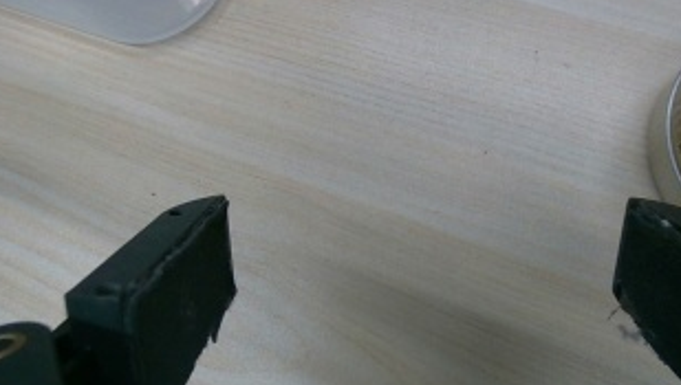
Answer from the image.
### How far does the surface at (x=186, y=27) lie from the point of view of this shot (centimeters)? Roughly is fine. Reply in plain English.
The surface at (x=186, y=27) has a depth from the camera of 17 centimetres.

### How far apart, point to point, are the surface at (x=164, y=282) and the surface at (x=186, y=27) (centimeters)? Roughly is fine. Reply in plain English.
The surface at (x=164, y=282) and the surface at (x=186, y=27) sit about 13 centimetres from each other.

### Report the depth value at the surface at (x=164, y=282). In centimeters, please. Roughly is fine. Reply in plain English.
Measured from the camera, the surface at (x=164, y=282) is 7 centimetres away.

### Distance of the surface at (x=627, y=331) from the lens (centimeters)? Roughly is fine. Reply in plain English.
From the viewpoint of this photo, the surface at (x=627, y=331) is 13 centimetres away.

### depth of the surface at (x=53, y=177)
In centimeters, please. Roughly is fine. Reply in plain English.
By my estimate, the surface at (x=53, y=177) is 17 centimetres from the camera.

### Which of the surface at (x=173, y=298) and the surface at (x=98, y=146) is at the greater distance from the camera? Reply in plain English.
Comparing how far the surface at (x=173, y=298) and the surface at (x=98, y=146) are from the camera, the farther is the surface at (x=98, y=146).

